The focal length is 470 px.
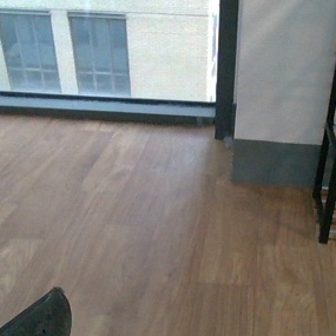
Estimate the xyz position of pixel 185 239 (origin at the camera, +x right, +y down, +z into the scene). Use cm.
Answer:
(3.6, 14.4, 93.4)

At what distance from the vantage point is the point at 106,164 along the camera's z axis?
1223 millimetres

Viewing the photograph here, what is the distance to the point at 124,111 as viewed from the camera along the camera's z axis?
154.0 centimetres

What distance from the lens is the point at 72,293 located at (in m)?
0.816

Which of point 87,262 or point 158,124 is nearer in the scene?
point 87,262

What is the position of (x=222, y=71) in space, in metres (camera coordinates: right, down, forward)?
(0.165, -0.288, 1.430)

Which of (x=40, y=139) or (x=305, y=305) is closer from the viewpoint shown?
(x=305, y=305)

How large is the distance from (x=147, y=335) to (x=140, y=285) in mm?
115

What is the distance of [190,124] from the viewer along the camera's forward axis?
149.5cm

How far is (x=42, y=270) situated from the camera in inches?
34.22

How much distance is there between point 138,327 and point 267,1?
2.300ft

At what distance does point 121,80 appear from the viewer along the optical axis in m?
1.656

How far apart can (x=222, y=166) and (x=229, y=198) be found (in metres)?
0.151

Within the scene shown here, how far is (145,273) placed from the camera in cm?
84.9

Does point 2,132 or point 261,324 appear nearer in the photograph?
point 261,324

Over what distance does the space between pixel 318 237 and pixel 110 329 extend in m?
0.446

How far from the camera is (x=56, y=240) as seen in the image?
0.947 metres

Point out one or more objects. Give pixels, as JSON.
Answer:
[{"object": "big window", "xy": [64, 6]}]
